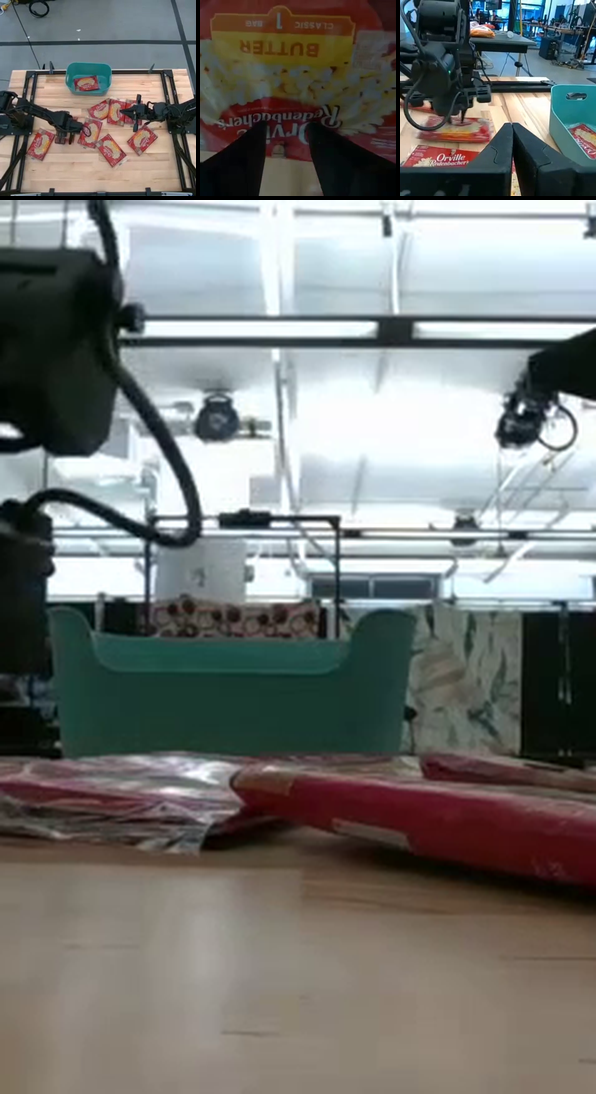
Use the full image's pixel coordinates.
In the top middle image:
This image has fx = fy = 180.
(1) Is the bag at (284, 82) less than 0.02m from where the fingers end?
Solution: no
